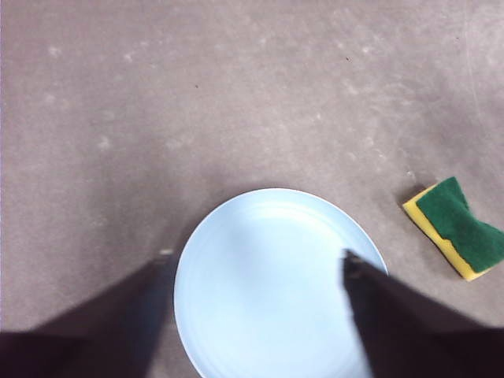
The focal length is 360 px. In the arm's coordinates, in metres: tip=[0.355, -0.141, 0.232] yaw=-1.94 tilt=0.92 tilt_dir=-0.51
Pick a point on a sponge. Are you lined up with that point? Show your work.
Sponge: at (458, 237)
Going straight down, the gripper lands at: (216, 355)
Offset right in the picture: about 0.248 m
Offset up in the picture: about 0.114 m
Picture right, in the arm's axes = (cos(yaw), sin(yaw)) = (cos(-1.94), sin(-1.94)) = (-0.361, -0.933)
Picture up, in the arm's axes = (-sin(yaw), cos(yaw)) = (0.933, -0.361)
Move = offset right * picture right + offset up * picture up = 0.248 * (-0.361, -0.933) + 0.114 * (0.933, -0.361) = (0.017, -0.273) m
Target = tip + move = (0.355, -0.141) + (0.017, -0.273) = (0.372, -0.414) m
Length of the move = sqrt(0.017^2 + (-0.273)^2) = 0.274 m
Lined up (within 0.02 m)? 0.274 >= 0.02, so no
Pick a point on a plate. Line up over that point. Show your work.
Plate: at (268, 284)
Going straight down, the gripper lands at: (216, 355)
Offset right in the picture: about 0.045 m
Offset up in the picture: about 0.060 m
Picture right, in the arm's axes = (cos(yaw), sin(yaw)) = (cos(-1.94), sin(-1.94)) = (-0.361, -0.933)
Picture up, in the arm's axes = (-sin(yaw), cos(yaw)) = (0.933, -0.361)
Move = offset right * picture right + offset up * picture up = 0.045 * (-0.361, -0.933) + 0.060 * (0.933, -0.361) = (0.040, -0.064) m
Target = tip + move = (0.355, -0.141) + (0.040, -0.064) = (0.395, -0.205) m
Length of the move = sqrt(0.040^2 + (-0.064)^2) = 0.075 m
Lined up before the move (within 0.02 m)? 0.075 >= 0.02, so no
